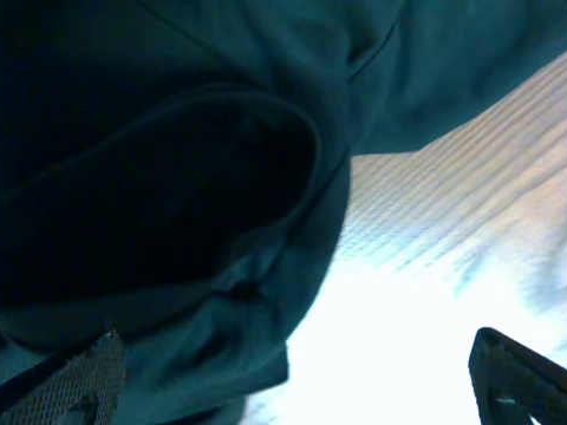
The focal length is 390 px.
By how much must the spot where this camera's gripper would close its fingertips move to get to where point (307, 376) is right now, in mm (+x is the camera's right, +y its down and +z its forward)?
(13, 59, 122)

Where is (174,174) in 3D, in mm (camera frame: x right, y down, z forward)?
(-42, -15, 147)

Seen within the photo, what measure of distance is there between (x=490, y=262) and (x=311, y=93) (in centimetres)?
14.6

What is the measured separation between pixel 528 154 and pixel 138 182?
0.210 meters

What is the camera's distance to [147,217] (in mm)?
144

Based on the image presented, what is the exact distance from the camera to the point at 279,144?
15.6 centimetres

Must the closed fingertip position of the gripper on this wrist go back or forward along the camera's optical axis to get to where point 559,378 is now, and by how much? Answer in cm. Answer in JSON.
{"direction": "back", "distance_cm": 2.9}

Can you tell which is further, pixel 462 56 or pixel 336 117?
pixel 462 56

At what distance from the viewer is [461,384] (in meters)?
0.221

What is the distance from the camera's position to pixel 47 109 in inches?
5.42

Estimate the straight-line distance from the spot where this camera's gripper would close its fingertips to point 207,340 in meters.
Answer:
0.063

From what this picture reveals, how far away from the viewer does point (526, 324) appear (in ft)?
0.725

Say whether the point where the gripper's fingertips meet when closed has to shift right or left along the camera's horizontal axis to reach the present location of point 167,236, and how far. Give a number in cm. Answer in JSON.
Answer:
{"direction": "left", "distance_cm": 4.4}

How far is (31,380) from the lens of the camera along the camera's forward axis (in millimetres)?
67

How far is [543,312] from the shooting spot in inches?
8.71

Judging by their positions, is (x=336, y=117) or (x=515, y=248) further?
(x=515, y=248)

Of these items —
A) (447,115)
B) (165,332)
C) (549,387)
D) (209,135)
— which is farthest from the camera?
(447,115)

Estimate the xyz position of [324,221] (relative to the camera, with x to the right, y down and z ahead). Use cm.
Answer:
(1.8, 0.4, 16.8)

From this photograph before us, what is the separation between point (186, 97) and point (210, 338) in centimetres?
9.3

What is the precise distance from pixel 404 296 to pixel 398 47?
0.446ft

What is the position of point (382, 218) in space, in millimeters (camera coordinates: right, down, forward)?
(55, 4, 215)

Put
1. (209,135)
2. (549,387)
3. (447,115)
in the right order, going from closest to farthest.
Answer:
(549,387)
(209,135)
(447,115)

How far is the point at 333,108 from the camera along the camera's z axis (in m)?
0.165

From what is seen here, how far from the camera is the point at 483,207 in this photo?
8.55 inches

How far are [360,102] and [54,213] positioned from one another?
0.133m

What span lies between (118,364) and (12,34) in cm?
11.7

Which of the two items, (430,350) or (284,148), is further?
(430,350)
